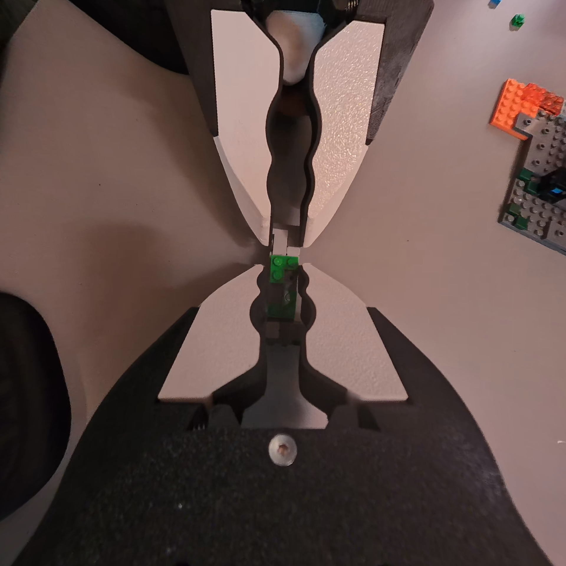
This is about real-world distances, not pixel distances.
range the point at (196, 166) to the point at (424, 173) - 172 mm
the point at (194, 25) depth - 90 mm
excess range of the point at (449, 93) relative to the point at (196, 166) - 29 mm
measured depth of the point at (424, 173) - 184 mm
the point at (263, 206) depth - 117 mm
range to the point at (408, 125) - 190 mm
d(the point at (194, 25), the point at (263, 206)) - 70 mm
